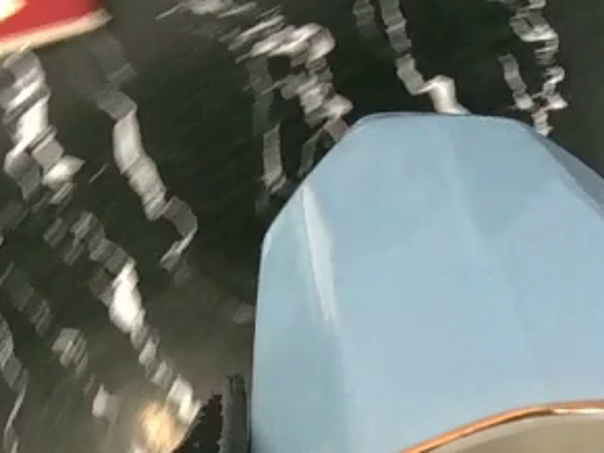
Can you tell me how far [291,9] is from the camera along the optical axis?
0.38m

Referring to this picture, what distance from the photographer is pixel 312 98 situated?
0.38m

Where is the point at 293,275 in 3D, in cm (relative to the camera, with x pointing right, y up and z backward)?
(-0.1, -0.8, -12.6)

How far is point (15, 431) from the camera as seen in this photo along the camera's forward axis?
15.77 inches

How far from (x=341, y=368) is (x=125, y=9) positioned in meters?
0.32

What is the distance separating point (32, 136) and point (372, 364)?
335mm

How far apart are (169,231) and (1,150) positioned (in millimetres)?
92

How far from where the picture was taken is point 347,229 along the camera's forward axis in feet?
0.41

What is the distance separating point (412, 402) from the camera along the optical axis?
0.09 m

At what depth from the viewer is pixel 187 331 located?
1.276 ft

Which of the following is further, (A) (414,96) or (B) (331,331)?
(A) (414,96)

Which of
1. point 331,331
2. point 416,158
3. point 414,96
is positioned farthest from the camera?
point 414,96

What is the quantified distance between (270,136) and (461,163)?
0.25 metres

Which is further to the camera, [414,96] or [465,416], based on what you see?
[414,96]

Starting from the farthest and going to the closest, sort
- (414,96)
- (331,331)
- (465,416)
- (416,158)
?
(414,96) > (416,158) > (331,331) > (465,416)

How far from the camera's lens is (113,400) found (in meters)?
0.39

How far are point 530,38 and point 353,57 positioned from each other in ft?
0.26

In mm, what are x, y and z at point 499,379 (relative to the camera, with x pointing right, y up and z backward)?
(21, -16, -86)

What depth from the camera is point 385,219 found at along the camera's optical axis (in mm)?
123

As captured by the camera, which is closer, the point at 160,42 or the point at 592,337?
the point at 592,337

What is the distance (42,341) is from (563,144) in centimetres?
26.4

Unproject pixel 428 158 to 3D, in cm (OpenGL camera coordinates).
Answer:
(2.1, 1.1, -13.7)

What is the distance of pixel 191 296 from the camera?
15.29 inches
